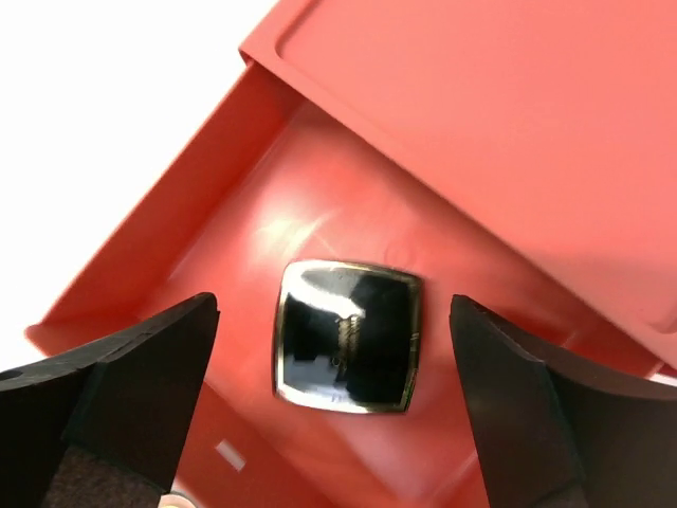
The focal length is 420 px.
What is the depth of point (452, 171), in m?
0.138
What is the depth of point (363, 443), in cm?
20.1
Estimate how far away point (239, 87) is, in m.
0.161
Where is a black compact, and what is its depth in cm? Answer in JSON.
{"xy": [349, 316], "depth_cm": 18.8}
